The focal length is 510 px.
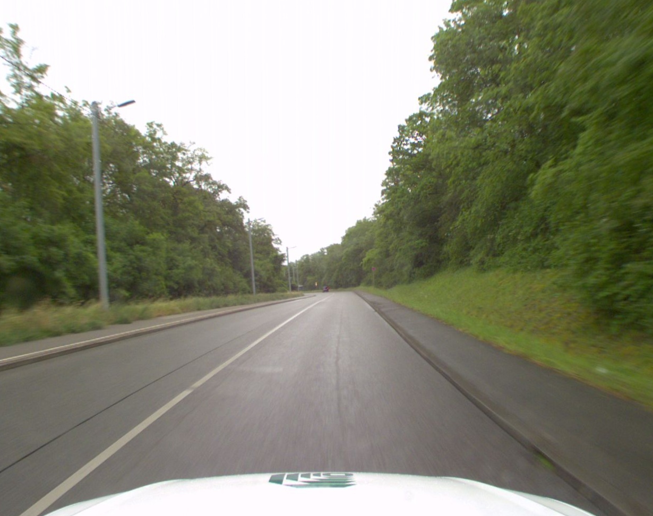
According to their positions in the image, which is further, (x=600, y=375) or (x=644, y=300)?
(x=644, y=300)

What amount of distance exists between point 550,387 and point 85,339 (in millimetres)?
11712

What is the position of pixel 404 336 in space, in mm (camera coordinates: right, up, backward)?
(1871, -1903, -12618)

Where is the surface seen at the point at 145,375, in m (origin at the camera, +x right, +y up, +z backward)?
(-3.01, -1.91, -8.29)

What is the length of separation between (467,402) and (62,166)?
2613 cm

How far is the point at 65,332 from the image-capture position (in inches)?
599

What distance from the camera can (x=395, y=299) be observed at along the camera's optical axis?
3022 centimetres

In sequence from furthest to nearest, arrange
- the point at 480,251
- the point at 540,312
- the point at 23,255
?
the point at 480,251
the point at 23,255
the point at 540,312

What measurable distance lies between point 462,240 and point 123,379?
30650 millimetres

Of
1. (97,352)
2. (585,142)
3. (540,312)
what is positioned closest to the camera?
(97,352)

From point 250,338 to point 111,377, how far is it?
219 inches

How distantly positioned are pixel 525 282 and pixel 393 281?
1784 inches

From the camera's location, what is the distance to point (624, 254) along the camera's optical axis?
34.9ft

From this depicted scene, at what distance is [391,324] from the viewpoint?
16.6m

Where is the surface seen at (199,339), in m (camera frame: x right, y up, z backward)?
(-3.42, -2.17, -13.54)

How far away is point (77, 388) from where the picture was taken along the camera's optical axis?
23.9ft

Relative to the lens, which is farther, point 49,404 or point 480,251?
point 480,251

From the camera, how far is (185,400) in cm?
653

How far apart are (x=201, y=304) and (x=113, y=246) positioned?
21.4 ft

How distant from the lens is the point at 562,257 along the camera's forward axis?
48.4ft

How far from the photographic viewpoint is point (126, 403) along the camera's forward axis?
6272 millimetres

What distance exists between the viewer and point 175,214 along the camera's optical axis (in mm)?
53493
